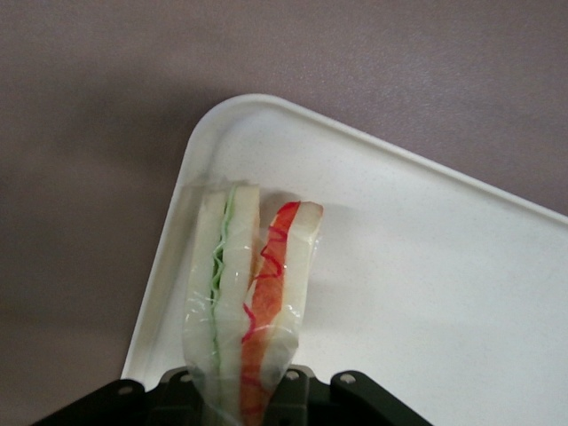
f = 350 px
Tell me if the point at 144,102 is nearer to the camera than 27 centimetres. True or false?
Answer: True
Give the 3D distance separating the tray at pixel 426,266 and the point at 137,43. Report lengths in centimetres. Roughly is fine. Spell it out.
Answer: Nineteen centimetres
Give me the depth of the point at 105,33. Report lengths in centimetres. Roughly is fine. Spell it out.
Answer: Sixteen centimetres
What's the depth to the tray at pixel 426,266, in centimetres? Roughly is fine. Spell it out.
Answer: Nineteen centimetres
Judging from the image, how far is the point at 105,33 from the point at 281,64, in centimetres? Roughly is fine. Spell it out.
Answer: Eight centimetres
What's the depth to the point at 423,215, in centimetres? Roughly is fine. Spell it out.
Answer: Eighteen centimetres
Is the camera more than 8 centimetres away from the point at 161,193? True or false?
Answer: True
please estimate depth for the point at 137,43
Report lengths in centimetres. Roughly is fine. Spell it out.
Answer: Sixteen centimetres
